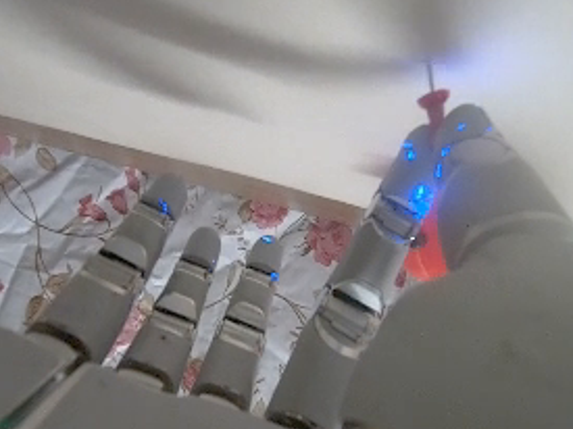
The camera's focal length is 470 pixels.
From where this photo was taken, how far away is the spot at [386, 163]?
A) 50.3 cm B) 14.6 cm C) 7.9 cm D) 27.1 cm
D
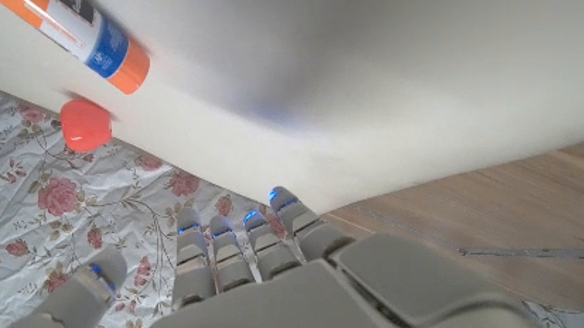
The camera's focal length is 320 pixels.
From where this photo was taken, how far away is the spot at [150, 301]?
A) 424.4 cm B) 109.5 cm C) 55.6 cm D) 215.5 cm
C
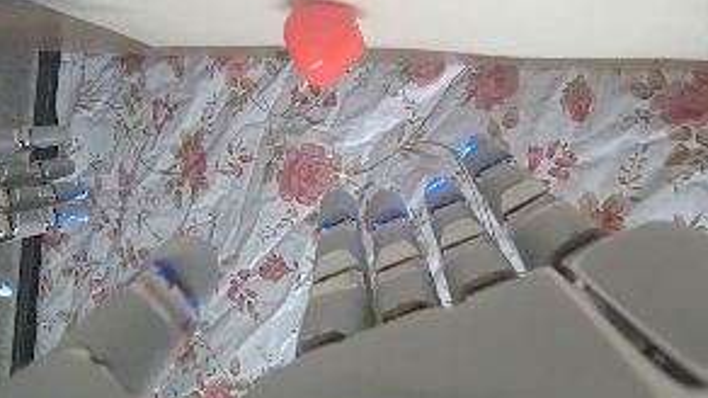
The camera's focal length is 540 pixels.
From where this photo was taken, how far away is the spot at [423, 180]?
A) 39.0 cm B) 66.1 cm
B
